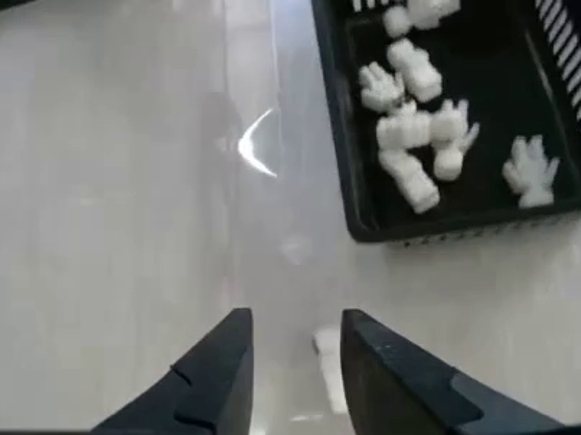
The off-center distance of the black basket at (x=568, y=69) from the gripper centerline is 11.9 cm to the right.
The black basket at (x=568, y=69) lies ahead of the gripper tips, along the gripper axis, by 11.8 cm.
